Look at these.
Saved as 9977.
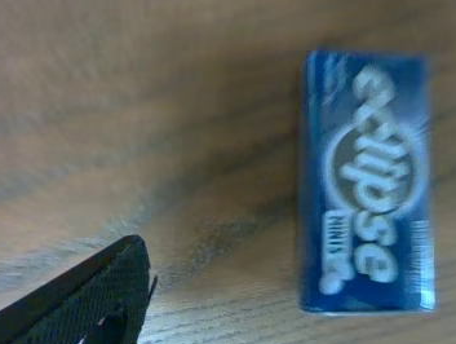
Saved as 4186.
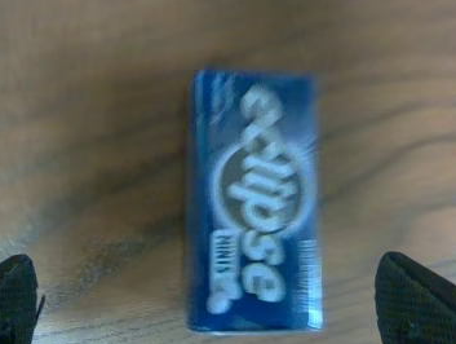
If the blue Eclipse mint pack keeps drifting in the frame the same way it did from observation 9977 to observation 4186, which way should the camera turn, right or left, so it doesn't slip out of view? left
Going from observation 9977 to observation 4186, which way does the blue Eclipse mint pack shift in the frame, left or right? left
